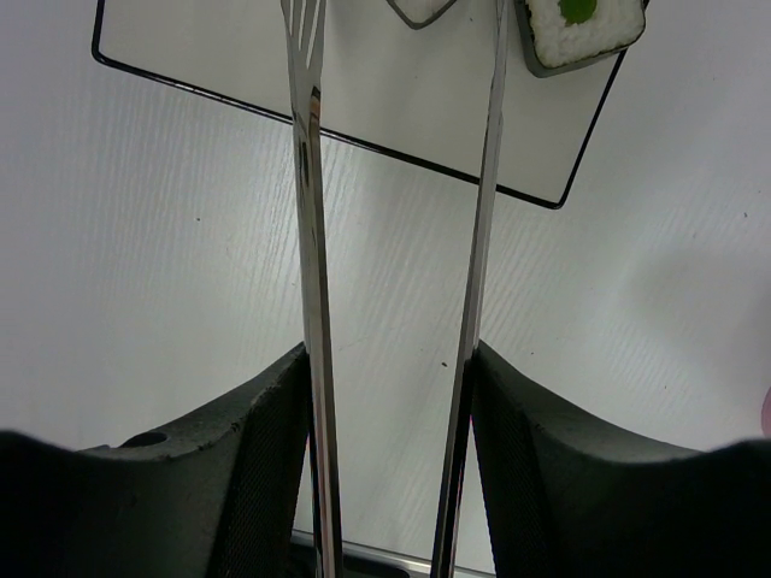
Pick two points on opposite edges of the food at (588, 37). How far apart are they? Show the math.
Physical size ≈ 4.3 cm
Edges: (523, 37), (637, 37)
Apparent size = 637 − 523 = 114 px
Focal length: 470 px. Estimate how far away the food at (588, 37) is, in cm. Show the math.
Distance = focal length × physical size ÷ apparent size = 470 × 4.3 ÷ 114 = 17.7 cm
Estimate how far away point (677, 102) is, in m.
0.222
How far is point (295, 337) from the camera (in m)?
0.274
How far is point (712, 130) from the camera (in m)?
0.227
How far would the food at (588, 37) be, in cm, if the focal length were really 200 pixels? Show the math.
Distance = focal length × physical size ÷ apparent size = 200 × 4.3 ÷ 114 = 7.5 cm
